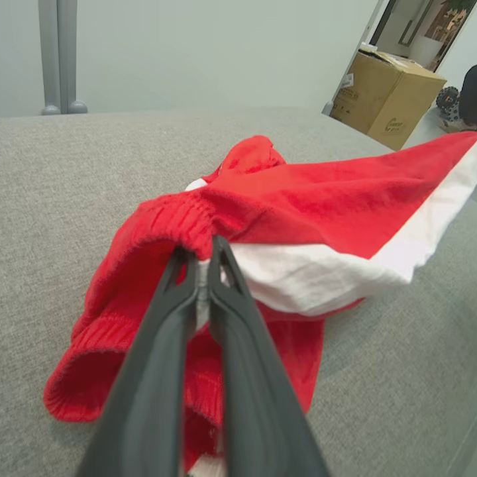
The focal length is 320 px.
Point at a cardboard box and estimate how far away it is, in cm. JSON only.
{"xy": [387, 97], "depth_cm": 114.9}
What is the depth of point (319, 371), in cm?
20.0
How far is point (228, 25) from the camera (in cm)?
84.2
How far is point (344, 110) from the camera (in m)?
1.306
